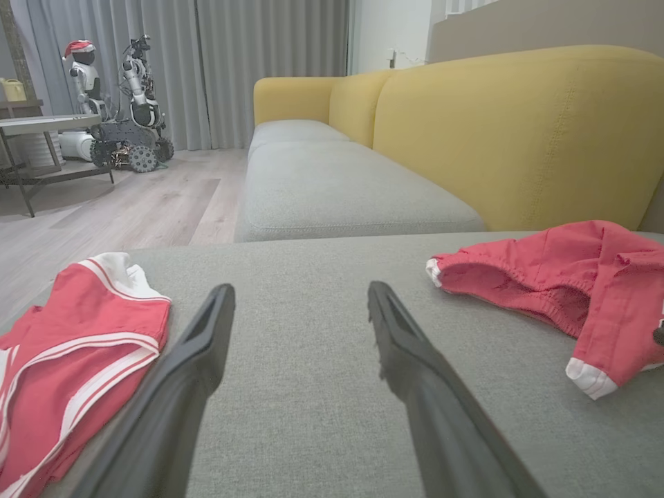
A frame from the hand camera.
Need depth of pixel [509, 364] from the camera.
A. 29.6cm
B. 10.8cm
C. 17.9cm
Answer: A
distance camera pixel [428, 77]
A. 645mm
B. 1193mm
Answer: B
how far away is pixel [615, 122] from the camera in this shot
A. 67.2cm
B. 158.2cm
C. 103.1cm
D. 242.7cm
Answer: A
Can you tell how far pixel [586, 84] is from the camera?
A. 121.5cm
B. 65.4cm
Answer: B
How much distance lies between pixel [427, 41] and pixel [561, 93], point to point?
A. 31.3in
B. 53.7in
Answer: B
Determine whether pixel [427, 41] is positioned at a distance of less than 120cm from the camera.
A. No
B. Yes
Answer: A
